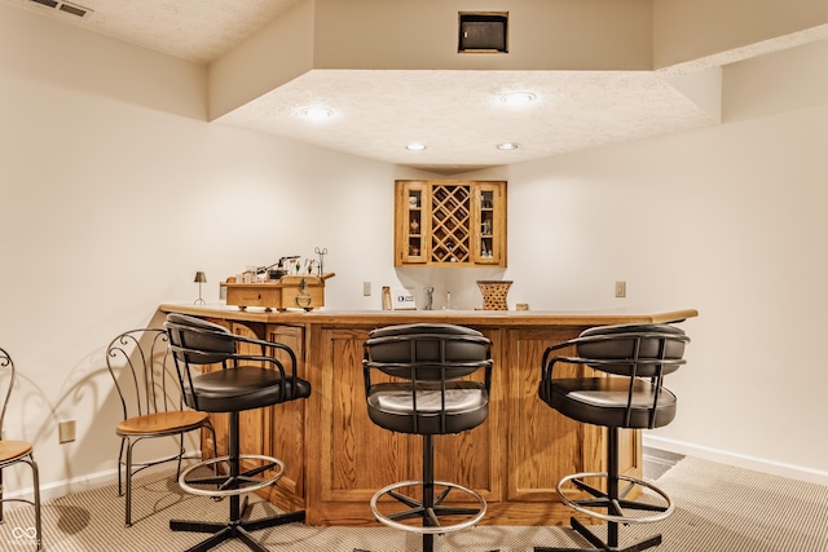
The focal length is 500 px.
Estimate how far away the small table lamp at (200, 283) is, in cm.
338.5
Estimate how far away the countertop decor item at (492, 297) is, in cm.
468.8
